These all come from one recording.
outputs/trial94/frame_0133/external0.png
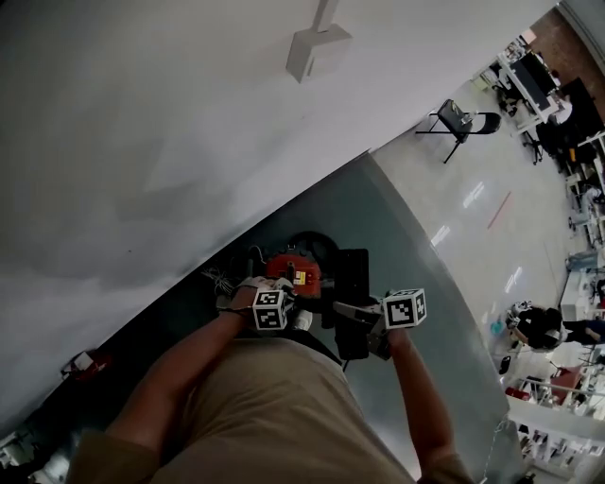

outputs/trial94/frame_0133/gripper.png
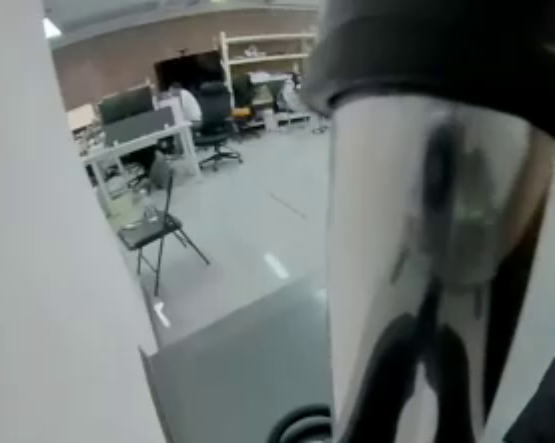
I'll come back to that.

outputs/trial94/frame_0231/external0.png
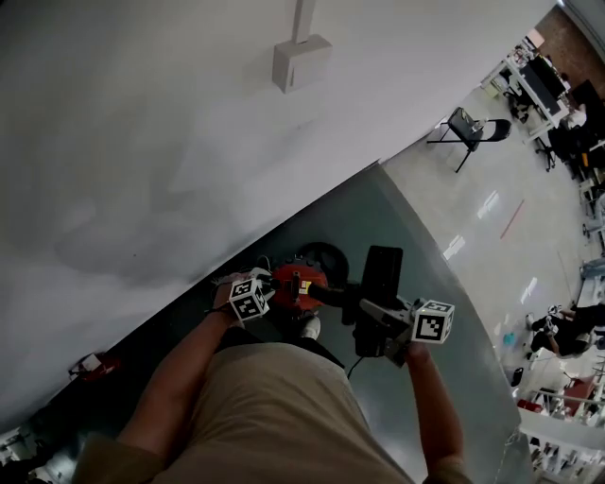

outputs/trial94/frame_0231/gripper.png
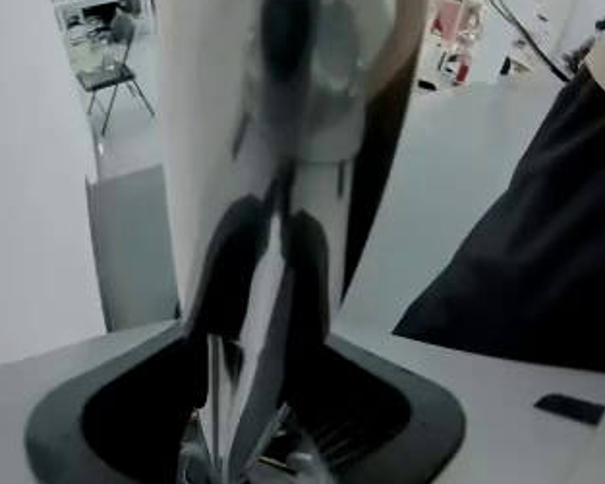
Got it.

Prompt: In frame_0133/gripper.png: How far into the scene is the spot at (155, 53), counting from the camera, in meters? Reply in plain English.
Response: Close to 5.73 m.

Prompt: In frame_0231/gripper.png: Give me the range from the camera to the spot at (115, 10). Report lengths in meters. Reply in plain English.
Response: About 2.66 m.

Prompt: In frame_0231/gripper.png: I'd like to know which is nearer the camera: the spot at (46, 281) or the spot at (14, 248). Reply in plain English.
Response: The nearer one is the spot at (14, 248).

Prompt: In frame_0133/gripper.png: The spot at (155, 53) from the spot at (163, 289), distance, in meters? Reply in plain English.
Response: roughly 5.16 m

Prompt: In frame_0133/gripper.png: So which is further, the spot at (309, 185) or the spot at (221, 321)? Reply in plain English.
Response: the spot at (309, 185)

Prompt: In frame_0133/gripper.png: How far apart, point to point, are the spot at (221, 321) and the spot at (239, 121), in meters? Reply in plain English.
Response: Straight line: 4.62 m.

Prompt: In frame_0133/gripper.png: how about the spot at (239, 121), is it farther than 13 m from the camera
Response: No

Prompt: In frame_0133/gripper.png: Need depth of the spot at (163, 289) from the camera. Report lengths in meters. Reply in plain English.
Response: That's 2.34 m.

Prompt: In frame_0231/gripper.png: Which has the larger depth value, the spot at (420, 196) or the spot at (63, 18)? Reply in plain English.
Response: I'd go with the spot at (63, 18).

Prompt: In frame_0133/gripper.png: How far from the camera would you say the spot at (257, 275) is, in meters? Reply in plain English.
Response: Estimated at 2.23 m.

